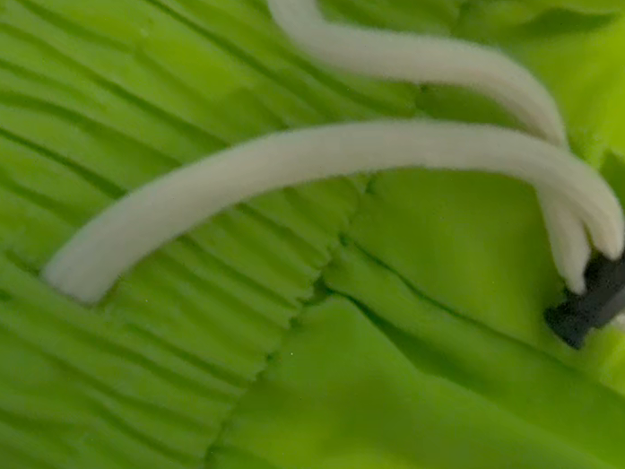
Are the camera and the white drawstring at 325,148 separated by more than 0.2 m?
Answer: no
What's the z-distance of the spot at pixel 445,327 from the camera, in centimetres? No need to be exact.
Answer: 10 cm
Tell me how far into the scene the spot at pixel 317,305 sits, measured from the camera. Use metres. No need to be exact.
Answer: 0.10 m
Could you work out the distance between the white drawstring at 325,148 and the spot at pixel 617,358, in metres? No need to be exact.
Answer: 0.07 m
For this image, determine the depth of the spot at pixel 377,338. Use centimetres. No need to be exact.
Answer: 10 cm
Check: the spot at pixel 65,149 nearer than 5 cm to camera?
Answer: no
